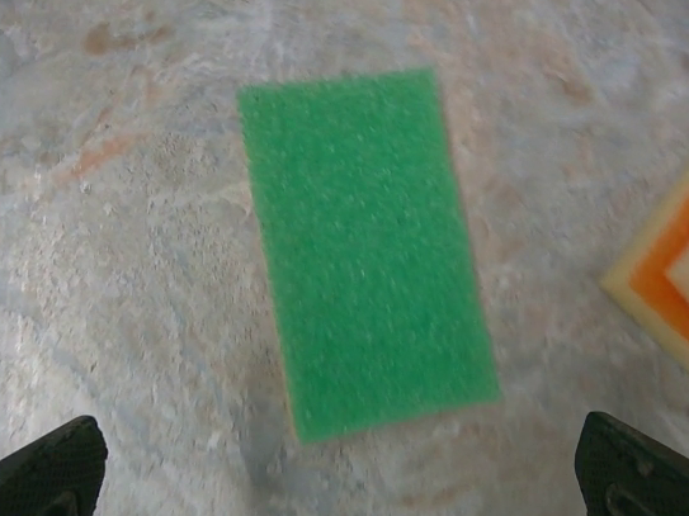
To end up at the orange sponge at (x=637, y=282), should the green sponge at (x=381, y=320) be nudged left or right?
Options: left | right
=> right
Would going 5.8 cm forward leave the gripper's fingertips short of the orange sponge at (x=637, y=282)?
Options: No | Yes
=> Yes
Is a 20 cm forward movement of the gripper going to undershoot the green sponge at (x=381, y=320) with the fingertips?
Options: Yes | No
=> No
